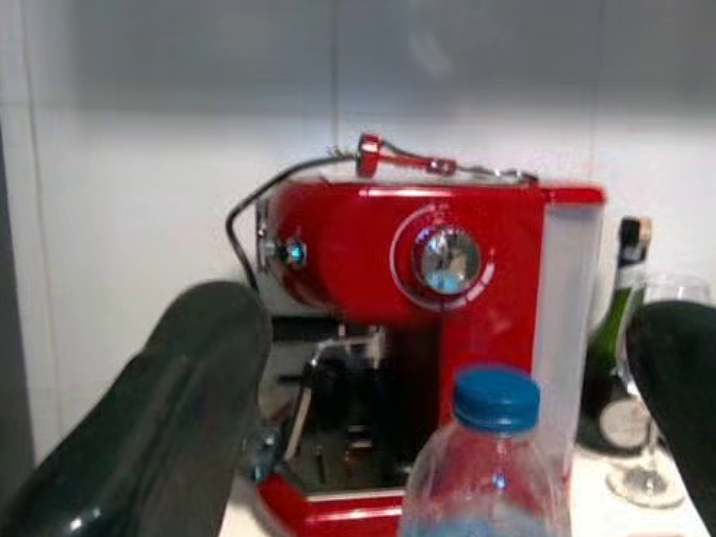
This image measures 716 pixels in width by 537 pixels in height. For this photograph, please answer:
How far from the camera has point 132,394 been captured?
0.07 meters

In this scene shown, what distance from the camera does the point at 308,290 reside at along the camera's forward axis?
40.3 centimetres

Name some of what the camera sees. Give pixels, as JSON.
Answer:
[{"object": "water bottle", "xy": [485, 517]}]

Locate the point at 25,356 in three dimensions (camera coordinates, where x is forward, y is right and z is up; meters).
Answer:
(0.584, -0.317, -0.084)

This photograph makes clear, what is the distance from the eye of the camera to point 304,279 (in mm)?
399

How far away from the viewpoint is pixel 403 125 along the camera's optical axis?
599mm

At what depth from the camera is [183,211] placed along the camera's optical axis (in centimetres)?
58.2

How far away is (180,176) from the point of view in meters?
0.58

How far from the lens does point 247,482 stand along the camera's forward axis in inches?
20.43

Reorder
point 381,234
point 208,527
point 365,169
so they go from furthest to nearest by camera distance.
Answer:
1. point 365,169
2. point 381,234
3. point 208,527

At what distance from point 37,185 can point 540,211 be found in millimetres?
453

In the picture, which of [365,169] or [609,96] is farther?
[609,96]

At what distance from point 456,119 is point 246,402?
556 millimetres

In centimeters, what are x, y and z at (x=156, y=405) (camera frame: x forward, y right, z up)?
(6.5, -2.2, -1.5)

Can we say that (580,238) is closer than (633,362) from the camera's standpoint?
No

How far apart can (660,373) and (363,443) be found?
43.7cm

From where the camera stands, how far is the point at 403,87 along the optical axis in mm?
591

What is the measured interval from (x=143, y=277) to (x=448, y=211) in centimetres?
33.8
